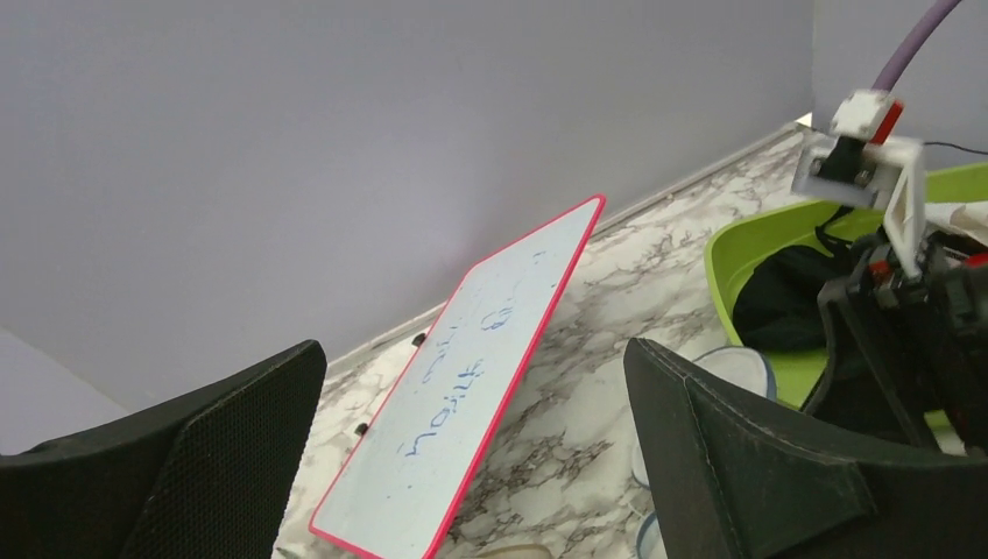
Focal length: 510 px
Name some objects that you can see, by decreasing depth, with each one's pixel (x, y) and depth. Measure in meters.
- green plastic basket: [732, 255], 0.611 m
- white whiteboard: [397, 494], 0.444 m

